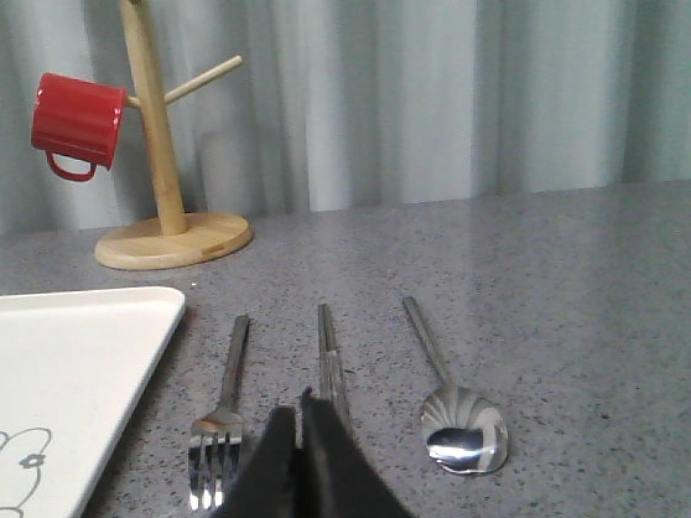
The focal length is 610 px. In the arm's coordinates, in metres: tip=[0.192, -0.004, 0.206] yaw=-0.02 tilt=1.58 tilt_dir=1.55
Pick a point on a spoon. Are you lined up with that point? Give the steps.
Spoon: pixel (465, 433)
Spot straight below the gripper: below the picture
Offset right in the picture ≈ 0.062 m
Offset up in the picture ≈ 0.131 m
Picture right, in the arm's axes = (cos(yaw), sin(yaw)) = (cos(-0.02), sin(-0.02)) = (1.000, -0.020)
Picture up, in the arm's axes = (-sin(yaw), cos(yaw)) = (0.020, 1.000)
Move = offset right · picture right + offset up · picture up = 0.062 · (1.000, -0.020) + 0.131 · (0.020, 1.000) = (0.065, 0.130) m
New position = tip + move = (0.192, -0.004) + (0.065, 0.130) = (0.257, 0.126) m
Distance to move = √(0.065² + 0.130²) = 0.145 m
Lined up (within 0.02 m)? 0.145 ≥ 0.02, so no
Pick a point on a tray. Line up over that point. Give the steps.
Tray: pixel (21, 388)
Spot straight below the gripper: below the picture
Offset right in the picture ≈ -0.170 m
Offset up in the picture ≈ 0.212 m
Picture right, in the arm's axes = (cos(yaw), sin(yaw)) = (cos(-0.02), sin(-0.02)) = (1.000, -0.020)
Picture up, in the arm's axes = (-sin(yaw), cos(yaw)) = (0.020, 1.000)
Move = offset right · picture right + offset up · picture up = -0.170 · (1.000, -0.020) + 0.212 · (0.020, 1.000) = (-0.166, 0.215) m
New position = tip + move = (0.192, -0.004) + (-0.166, 0.215) = (0.026, 0.211) m
Distance to move = √((-0.166)² + 0.215²) = 0.272 m
Lined up before the move (within 0.02 m)? 0.272 ≥ 0.02, so no
